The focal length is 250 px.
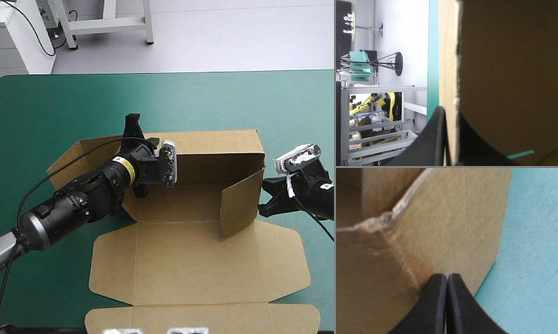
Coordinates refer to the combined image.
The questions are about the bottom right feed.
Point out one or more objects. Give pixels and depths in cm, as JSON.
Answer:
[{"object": "box", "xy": [472, 207], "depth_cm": 14.0}, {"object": "creased board", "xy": [449, 191], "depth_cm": 10.7}]

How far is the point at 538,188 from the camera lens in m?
0.296

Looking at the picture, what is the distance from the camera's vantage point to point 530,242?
27.1 cm

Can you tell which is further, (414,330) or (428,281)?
(428,281)

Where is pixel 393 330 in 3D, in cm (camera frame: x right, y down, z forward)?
(-1.6, 2.3, 7.5)

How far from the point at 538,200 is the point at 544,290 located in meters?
0.105

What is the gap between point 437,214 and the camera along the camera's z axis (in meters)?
0.106

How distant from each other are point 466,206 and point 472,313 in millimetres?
63

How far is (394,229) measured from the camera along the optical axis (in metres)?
0.082

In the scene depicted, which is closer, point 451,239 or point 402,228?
point 402,228

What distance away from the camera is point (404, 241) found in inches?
3.52

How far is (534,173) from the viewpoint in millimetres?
304

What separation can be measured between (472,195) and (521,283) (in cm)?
15.1

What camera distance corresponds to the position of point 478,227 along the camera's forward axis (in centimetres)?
16.6

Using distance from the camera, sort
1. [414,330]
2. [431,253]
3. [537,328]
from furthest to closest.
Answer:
1. [537,328]
2. [431,253]
3. [414,330]

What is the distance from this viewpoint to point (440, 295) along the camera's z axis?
98 mm

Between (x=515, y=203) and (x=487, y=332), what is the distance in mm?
239

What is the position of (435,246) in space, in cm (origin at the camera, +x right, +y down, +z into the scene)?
(-0.5, -0.2, 11.5)
